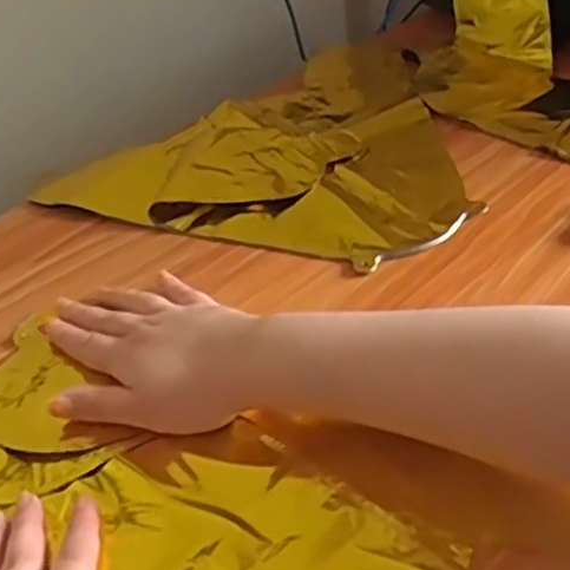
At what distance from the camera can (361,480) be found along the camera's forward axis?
1.429ft

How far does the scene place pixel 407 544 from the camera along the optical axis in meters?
0.393

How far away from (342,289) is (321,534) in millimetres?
192

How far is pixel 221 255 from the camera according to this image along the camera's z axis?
59.0 cm

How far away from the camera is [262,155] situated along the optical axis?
661 millimetres

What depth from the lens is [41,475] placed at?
0.455m

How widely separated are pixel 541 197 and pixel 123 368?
331 millimetres

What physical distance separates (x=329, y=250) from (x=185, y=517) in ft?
0.744

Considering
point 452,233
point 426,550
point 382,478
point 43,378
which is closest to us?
point 426,550

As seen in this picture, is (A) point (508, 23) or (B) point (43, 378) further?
(A) point (508, 23)

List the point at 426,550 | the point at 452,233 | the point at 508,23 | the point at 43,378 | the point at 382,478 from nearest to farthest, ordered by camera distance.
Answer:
1. the point at 426,550
2. the point at 382,478
3. the point at 43,378
4. the point at 452,233
5. the point at 508,23

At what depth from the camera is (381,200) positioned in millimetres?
616

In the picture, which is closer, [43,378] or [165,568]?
[165,568]

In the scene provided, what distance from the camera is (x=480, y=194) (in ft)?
2.000

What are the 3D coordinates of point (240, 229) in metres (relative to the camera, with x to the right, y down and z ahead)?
(-0.034, -0.043, 0.609)

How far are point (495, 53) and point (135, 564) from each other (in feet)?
1.976

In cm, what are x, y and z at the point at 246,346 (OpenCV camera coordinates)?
(-2.1, 3.3, 44.2)

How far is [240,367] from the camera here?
1.450 feet

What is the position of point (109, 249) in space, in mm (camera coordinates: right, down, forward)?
(-130, -27, 598)

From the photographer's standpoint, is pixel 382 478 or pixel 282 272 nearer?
pixel 382 478

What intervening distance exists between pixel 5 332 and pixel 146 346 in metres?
0.131

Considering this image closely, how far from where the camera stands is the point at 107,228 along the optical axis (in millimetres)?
624

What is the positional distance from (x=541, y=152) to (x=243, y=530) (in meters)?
0.398
